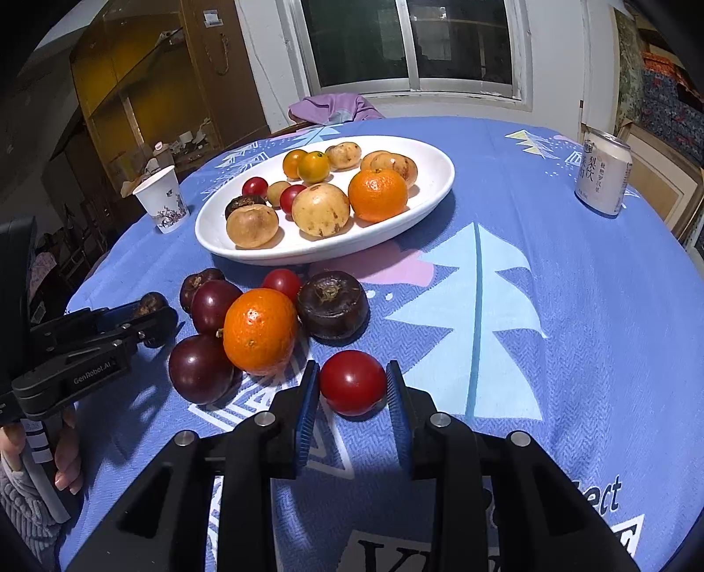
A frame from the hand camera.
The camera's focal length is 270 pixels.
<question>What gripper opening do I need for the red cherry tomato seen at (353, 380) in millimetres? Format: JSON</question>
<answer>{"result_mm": 28}</answer>
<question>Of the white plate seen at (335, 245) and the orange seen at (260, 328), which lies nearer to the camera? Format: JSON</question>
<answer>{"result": "orange"}</answer>
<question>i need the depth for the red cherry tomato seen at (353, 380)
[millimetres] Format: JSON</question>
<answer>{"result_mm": 108}</answer>
